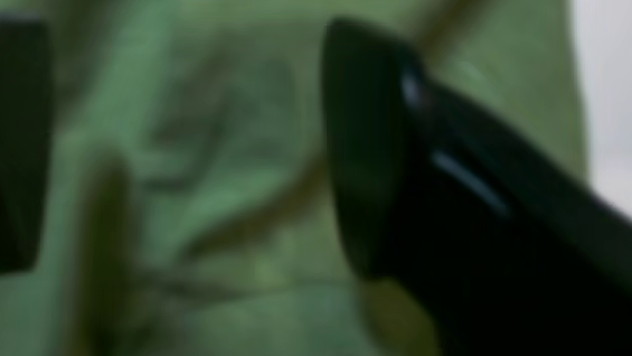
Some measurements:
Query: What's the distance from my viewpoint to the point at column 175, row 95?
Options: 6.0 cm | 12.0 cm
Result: 12.0 cm
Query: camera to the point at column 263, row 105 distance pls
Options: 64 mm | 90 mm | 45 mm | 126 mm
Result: 126 mm
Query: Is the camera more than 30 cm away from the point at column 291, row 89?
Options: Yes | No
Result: No
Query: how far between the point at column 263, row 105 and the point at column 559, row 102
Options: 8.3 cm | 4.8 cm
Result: 8.3 cm
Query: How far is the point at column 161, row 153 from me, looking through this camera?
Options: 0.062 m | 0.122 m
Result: 0.122 m
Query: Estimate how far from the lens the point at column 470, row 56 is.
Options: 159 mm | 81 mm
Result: 159 mm
